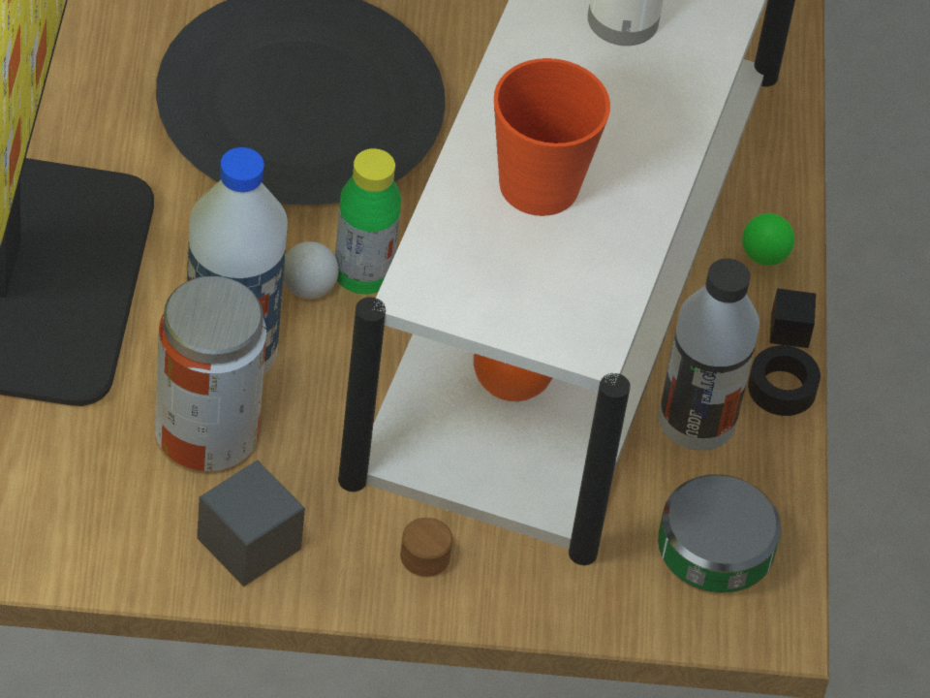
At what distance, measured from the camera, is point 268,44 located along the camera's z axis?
10.110 ft

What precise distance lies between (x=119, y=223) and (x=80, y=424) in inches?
7.20

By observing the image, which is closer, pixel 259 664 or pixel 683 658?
pixel 683 658

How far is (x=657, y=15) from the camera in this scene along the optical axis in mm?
2838

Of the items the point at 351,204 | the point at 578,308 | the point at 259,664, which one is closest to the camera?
the point at 578,308

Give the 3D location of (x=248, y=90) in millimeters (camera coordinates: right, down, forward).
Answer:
(-168, -200, 3050)

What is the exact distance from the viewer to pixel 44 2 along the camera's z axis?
2.778m

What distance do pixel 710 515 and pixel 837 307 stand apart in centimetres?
111.4

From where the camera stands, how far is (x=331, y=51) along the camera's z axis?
10.113 feet

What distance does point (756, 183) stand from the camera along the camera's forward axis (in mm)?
3042

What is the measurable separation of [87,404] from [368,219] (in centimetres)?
24.5

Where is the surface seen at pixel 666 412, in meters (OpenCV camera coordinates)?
(0.147, 0.046, 2.870)

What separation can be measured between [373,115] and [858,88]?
1.132 meters

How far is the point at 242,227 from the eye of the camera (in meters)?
2.754

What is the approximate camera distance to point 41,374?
2.857m

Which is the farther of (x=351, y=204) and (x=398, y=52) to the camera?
(x=398, y=52)

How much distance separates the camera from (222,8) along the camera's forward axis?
121.54 inches

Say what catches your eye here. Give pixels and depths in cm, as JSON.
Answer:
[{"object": "can", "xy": [719, 533], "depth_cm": 279.0}]
